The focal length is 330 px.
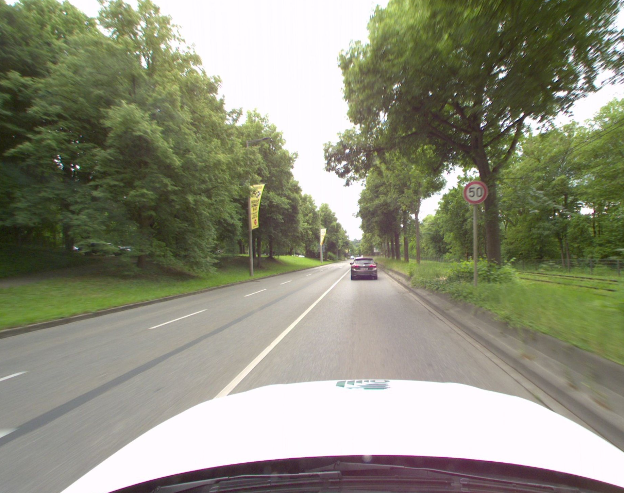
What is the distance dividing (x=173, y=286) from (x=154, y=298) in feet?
14.9

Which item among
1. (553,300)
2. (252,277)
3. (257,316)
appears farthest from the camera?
(252,277)

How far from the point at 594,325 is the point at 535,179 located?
29.3 meters

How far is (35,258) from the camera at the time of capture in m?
23.2

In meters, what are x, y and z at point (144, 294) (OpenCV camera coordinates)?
(-6.64, 1.95, 14.41)

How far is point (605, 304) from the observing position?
393cm

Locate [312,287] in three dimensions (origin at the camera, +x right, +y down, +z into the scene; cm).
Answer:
(14, 203, 1676)

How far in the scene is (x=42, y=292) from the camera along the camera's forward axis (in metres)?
12.9

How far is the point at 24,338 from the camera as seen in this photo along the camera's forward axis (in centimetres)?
812

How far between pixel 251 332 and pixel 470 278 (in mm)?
8030

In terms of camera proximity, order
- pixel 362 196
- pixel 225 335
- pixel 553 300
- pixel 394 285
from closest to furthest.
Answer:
pixel 553 300
pixel 225 335
pixel 394 285
pixel 362 196

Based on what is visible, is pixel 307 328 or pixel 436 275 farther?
pixel 436 275

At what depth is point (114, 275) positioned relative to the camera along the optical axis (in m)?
18.8

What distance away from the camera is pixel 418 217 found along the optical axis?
27.3 meters

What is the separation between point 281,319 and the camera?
8.15m

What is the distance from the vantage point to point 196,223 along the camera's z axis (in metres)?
25.2

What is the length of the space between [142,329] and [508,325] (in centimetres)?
762

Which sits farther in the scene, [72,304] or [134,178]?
[134,178]

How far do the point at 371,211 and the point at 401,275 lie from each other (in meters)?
14.2

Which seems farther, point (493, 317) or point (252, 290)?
point (252, 290)

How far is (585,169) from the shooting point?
71.6 ft

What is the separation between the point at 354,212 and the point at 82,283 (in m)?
30.9

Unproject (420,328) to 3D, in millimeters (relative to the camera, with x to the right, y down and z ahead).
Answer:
(2284, 1686, 6594)
